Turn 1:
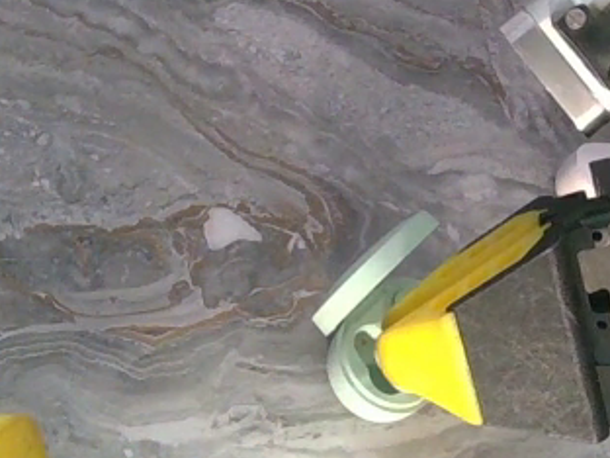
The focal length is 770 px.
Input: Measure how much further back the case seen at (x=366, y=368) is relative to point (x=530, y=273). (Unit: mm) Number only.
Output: 60
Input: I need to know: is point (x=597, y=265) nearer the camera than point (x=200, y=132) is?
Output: Yes
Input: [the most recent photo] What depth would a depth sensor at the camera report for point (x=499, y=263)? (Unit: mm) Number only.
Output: 218
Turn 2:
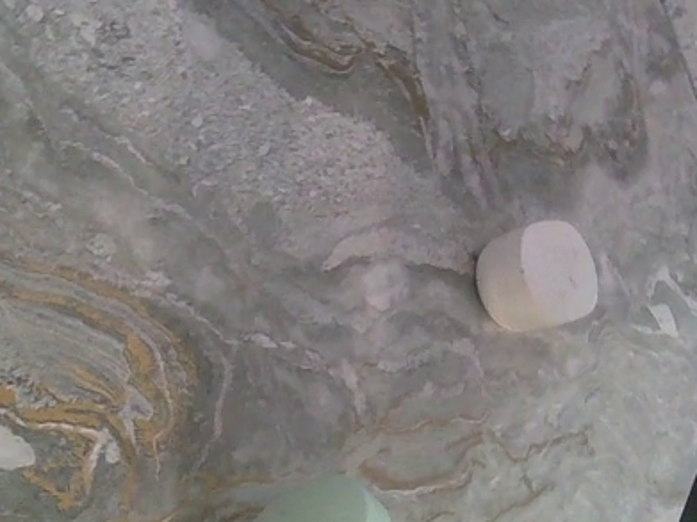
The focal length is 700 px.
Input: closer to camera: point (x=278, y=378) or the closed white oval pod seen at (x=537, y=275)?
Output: point (x=278, y=378)
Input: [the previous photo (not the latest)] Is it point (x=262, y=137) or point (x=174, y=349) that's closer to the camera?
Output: point (x=174, y=349)
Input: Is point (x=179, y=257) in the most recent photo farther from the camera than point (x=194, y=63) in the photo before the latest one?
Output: No
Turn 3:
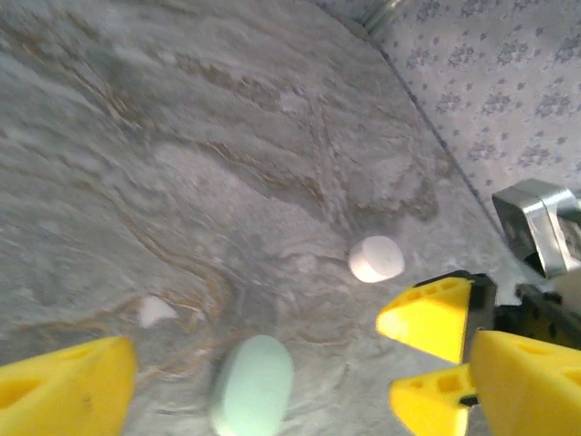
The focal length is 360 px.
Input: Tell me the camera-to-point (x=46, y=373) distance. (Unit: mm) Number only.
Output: 72
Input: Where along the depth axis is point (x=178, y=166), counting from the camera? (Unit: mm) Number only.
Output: 277
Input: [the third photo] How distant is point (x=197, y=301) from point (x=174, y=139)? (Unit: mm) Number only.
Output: 132
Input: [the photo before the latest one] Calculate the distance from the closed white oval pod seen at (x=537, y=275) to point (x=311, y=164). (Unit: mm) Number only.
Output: 93
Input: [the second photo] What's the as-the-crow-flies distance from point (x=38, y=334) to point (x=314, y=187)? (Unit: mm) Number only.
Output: 98
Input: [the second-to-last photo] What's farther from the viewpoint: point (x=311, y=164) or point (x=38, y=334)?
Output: point (x=311, y=164)
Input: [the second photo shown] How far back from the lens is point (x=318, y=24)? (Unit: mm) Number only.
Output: 246
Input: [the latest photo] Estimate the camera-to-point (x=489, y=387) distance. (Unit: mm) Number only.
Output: 84
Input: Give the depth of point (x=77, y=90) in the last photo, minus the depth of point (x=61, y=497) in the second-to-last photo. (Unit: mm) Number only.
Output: 112
